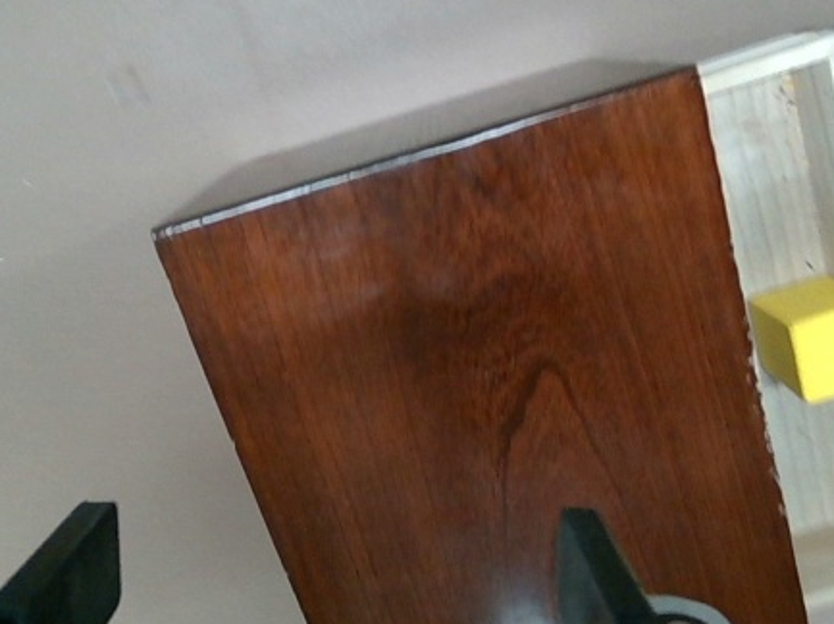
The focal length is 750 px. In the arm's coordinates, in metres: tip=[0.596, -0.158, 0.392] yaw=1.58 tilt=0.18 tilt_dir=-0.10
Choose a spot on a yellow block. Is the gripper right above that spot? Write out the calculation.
Yellow block: at (819, 334)
Going straight down, the gripper lands at: (372, 265)
Offset right in the picture ~ 0.236 m
Offset up in the picture ~ -0.055 m
Picture right, in the arm's axes = (cos(yaw), sin(yaw)) = (cos(1.58), sin(1.58)) = (-0.009, 1.000)
Picture up, in the arm's axes = (-sin(yaw), cos(yaw)) = (-1.000, -0.009)
Move = offset right * picture right + offset up * picture up = 0.236 * (-0.009, 1.000) + (-0.055) * (-1.000, -0.009) = (0.053, 0.236) m
Target = tip + move = (0.596, -0.158) + (0.053, 0.236) = (0.649, 0.078) m
Distance to move = sqrt(0.053**2 + 0.236**2) = 0.242 m
Lined up (within 0.02 m)? 0.242 >= 0.02, so no
